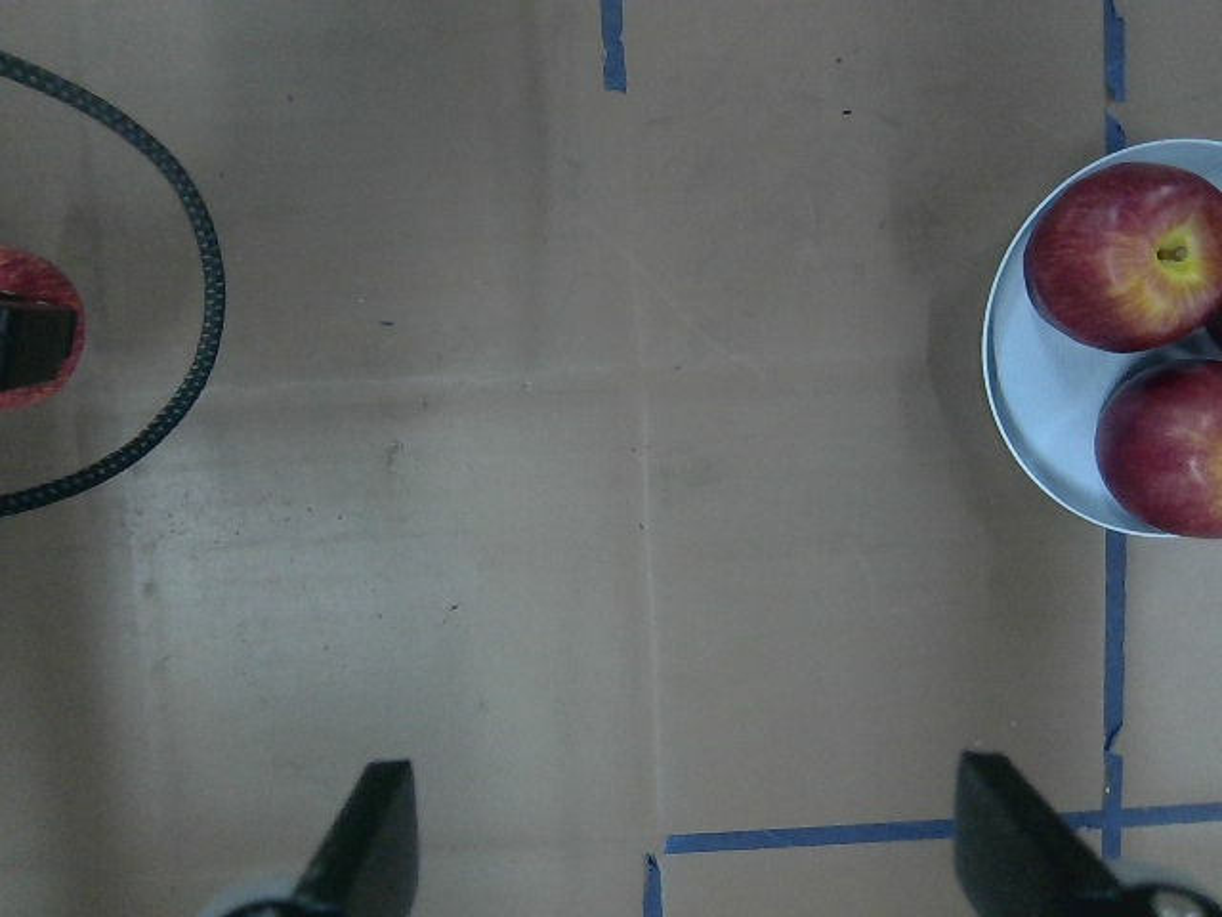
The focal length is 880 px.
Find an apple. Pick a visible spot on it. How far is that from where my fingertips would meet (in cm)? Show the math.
Where the fingertips would meet: at (682, 784), depth ≈ 16.0 cm
Apple: at (1121, 262), depth ≈ 35.2 cm
Forward = object depth − fingertip depth = 35.2 − 16.0 = 19.2 cm
Right of the fingertips ≈ 18.9 cm
Down from the fingertips ≈ -13.6 cm
Straight-line distance = √(forward² + right² + down²) = √(19.2² + 18.9² + (-13.6)²) = 30.2 cm
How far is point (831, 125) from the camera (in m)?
0.413
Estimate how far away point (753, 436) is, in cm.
42.7
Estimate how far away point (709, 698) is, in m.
0.439
